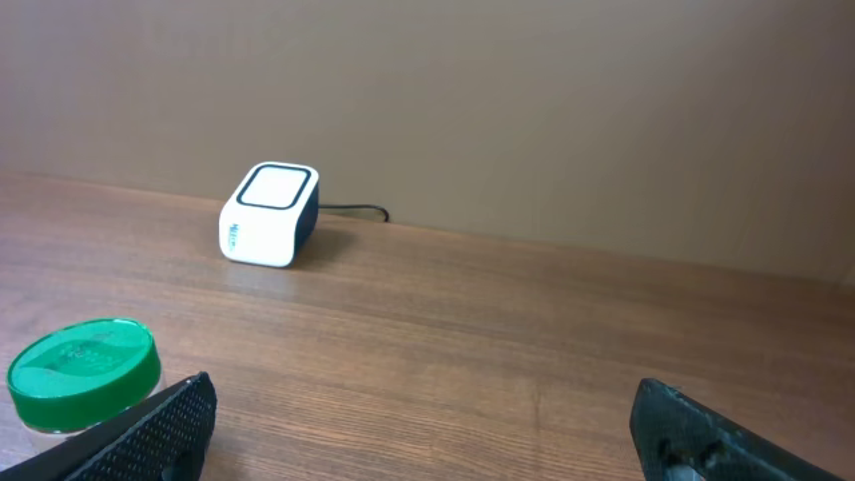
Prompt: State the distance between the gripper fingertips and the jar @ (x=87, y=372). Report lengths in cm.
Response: ~22.0 cm

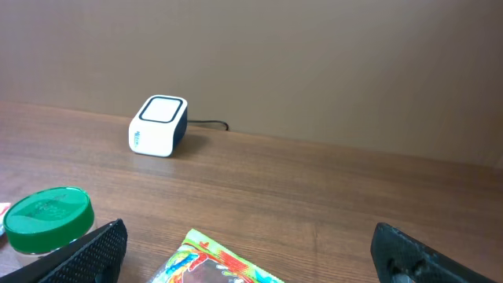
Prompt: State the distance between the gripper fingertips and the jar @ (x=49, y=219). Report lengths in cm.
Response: ~22.0 cm

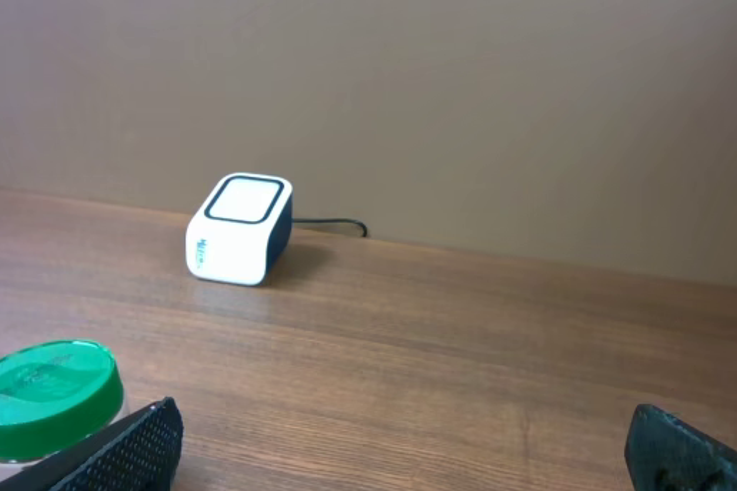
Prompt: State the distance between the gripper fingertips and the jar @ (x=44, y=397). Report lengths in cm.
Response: ~22.0 cm

